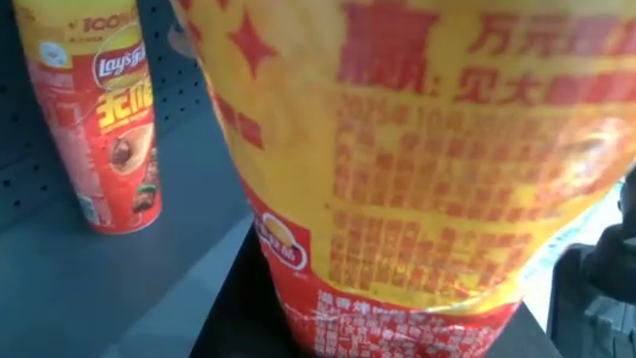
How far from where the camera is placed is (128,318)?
0.950 ft

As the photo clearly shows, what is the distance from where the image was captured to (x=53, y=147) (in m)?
0.34

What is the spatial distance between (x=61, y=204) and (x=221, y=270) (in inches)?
6.33

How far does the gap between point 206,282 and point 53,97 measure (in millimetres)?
175

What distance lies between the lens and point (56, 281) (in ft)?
0.99

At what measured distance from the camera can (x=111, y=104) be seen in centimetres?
27.4

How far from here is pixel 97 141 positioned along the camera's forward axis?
28.2cm

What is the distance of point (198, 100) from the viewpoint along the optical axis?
0.50 metres

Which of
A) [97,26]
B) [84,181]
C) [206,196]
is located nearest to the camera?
[97,26]

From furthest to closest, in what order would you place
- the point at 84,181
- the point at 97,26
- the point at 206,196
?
1. the point at 206,196
2. the point at 84,181
3. the point at 97,26

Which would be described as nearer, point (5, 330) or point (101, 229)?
point (5, 330)

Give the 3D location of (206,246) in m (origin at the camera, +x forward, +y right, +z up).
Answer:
(0.358, -0.100, -0.061)

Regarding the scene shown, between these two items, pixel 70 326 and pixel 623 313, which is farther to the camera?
pixel 623 313

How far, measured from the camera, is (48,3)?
21.8cm

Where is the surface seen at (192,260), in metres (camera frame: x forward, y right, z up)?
(0.342, -0.109, -0.071)

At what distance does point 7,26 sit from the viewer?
0.28 metres

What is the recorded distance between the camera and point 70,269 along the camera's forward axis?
0.31 metres

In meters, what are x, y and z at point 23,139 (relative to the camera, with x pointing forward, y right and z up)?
(0.320, -0.237, 0.031)

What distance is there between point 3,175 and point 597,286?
0.61 metres

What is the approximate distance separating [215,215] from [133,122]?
0.13 metres

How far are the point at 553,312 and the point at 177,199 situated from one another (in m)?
0.44

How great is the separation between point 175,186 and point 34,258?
13.6 cm

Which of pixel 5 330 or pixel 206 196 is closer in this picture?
pixel 5 330
